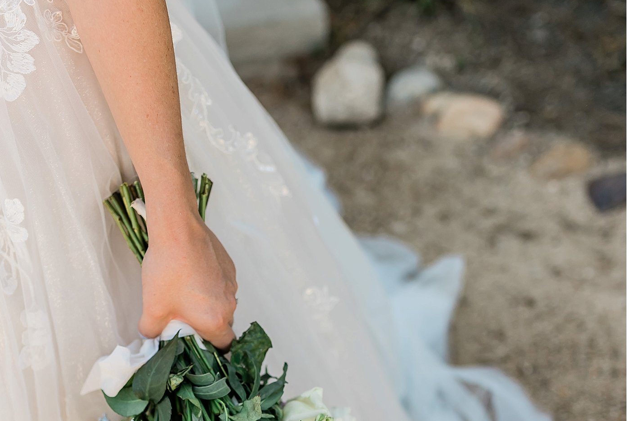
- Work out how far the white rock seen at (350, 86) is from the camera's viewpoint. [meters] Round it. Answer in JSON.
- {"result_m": 2.2}
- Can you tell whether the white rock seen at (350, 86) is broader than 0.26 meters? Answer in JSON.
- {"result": false}
